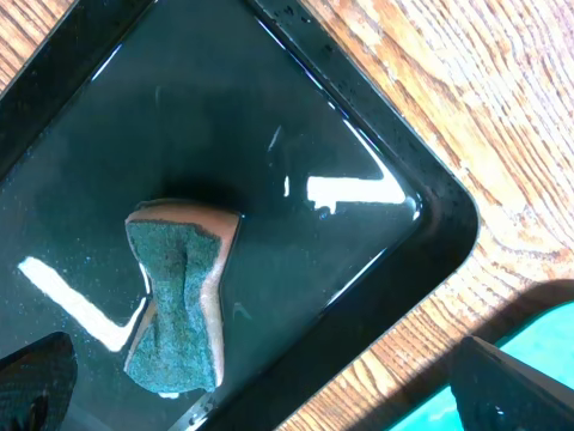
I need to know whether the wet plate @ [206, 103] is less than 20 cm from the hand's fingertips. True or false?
true
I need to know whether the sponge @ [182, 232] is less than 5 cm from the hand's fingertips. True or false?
false
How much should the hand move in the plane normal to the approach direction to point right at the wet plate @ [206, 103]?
left 2.7 cm, up 3.9 cm
